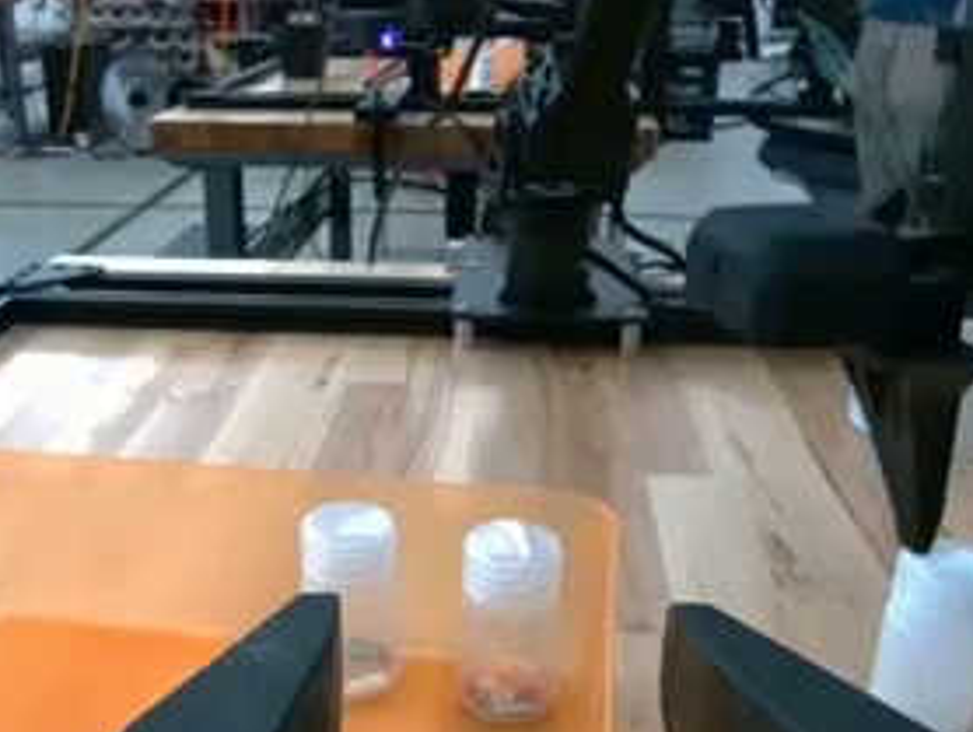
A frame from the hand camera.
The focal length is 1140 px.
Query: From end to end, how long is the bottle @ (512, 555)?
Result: ~6.8 cm
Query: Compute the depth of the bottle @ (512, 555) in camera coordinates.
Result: ~36.6 cm
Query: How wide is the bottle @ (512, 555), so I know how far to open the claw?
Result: ~3.2 cm
